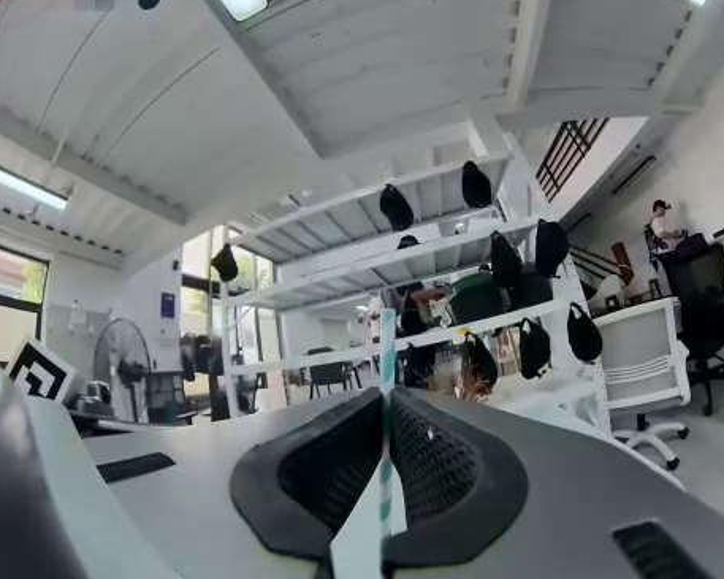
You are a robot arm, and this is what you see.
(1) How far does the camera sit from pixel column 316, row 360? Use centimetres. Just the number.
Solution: 121.2
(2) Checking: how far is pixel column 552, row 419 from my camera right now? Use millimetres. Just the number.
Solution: 581
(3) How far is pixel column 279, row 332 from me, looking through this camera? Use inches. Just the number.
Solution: 276.0
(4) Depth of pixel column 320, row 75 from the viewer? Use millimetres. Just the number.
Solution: 1388
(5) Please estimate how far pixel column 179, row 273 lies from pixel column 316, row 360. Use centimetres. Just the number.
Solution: 442.8
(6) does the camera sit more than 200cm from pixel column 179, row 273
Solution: Yep.
